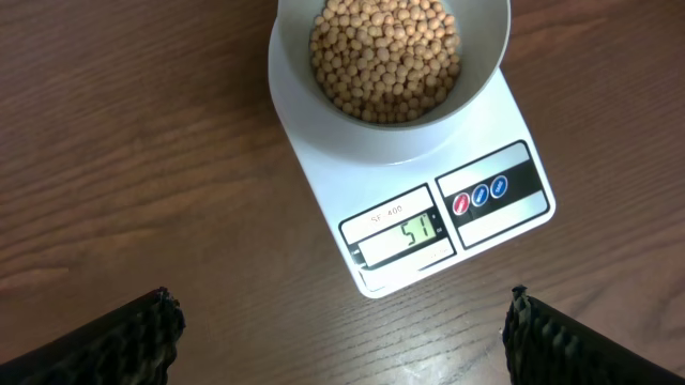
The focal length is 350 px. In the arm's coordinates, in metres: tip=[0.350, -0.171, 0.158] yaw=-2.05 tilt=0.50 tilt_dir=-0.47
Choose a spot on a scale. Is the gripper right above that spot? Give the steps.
Scale: at (420, 212)
Going straight down, the gripper lands at: (345, 252)
Error right in the image ~ 0.051 m
Error up in the image ~ 0.028 m
Image right, in the arm's axes = (cos(yaw), sin(yaw)) = (cos(-2.05), sin(-2.05)) = (-0.461, -0.887)
Image up, in the arm's axes = (-sin(yaw), cos(yaw)) = (0.887, -0.461)
Move = error right * image right + error up * image up = 0.051 * (-0.461, -0.887) + 0.028 * (0.887, -0.461) = (0.001, -0.058) m
Goal = tip + move = (0.350, -0.171) + (0.001, -0.058) = (0.351, -0.229) m
Length of the move = sqrt(0.001**2 + (-0.058)**2) = 0.058 m
Lined up (within 0.02 m)? 0.058 >= 0.02, so no
